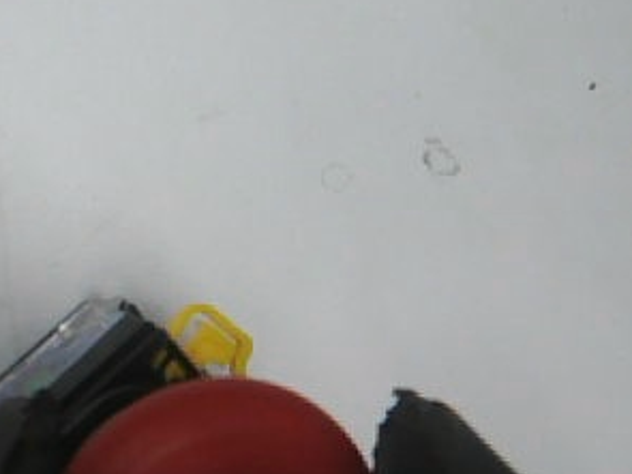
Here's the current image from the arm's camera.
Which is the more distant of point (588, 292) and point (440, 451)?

point (588, 292)

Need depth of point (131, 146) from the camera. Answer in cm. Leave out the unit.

17.6

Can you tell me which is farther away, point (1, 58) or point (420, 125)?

point (420, 125)

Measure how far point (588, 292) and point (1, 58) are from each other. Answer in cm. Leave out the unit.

12.9

